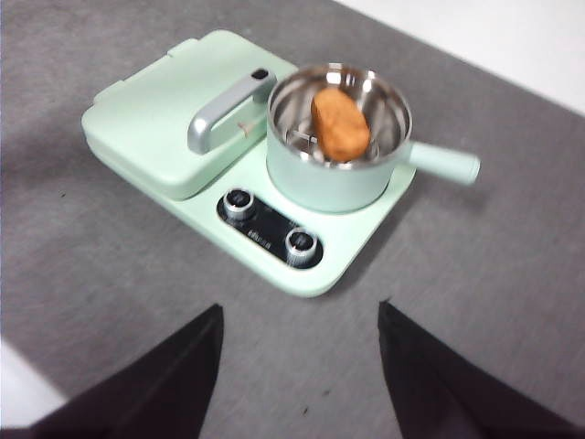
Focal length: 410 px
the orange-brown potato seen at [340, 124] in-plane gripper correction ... 1.7in to the right, then 0.3in up
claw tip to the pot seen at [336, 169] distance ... 11.5in
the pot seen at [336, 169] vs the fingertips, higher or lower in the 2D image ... higher
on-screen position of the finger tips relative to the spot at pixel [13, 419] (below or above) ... above
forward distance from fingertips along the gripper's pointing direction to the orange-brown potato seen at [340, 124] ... 13.3in
